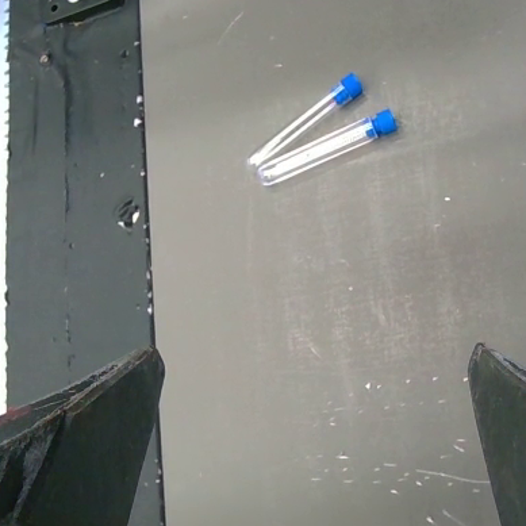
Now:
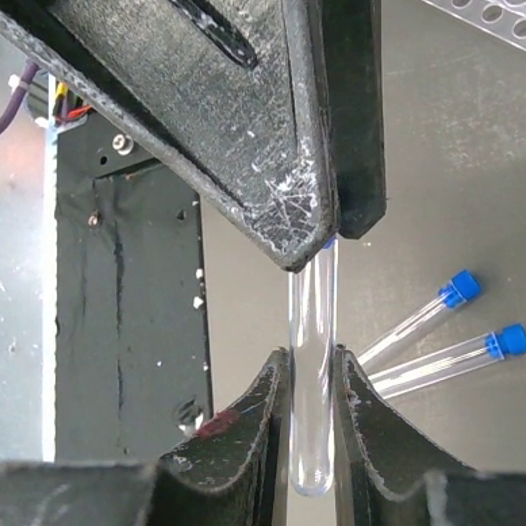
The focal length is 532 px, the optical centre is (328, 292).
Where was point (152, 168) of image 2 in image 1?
[99, 16]
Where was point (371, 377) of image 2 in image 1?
[277, 164]
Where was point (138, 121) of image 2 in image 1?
moved
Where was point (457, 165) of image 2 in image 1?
[350, 1]
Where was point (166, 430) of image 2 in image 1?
[107, 226]
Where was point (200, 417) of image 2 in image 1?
[137, 213]
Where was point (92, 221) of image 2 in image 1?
[43, 59]
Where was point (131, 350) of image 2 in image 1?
[77, 165]
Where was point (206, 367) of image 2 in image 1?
[143, 173]
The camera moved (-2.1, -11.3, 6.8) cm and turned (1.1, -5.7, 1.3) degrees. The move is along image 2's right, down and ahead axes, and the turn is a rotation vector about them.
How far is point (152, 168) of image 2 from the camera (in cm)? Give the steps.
Same point in image 1: (99, 16)
Lens distortion: small
With the camera's turn undone = (99, 16) rotated by (-1.1, 5.7, -1.3) degrees = (155, 43)
Disparity in y = 43 - 168 = -125 px
Pixels from centre = 43 - 292 = -249 px
Depth = (focal length · move down - pixels from centre · move ahead) / disparity = (532 · (-11.3) - (-249) · 6.8) / (-125) = (-6011.6 - (-1693.2)) / (-125) = -4318.4 / (-125) = 34.5 cm
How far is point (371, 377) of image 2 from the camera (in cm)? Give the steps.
Same point in image 1: (277, 164)
Lens distortion: small
With the camera's turn undone = (277, 164) rotated by (-1.1, 5.7, -1.3) degrees = (327, 176)
Disparity in y = 176 - 377 = -201 px
Pixels from centre = 176 - 292 = -116 px
Depth = (focal length · move down - pixels from centre · move ahead) / disparity = (532 · (-11.3) - (-116) · 6.8) / (-201) = (-6011.6 - (-788.8)) / (-201) = -5222.8 / (-201) = 26.0 cm
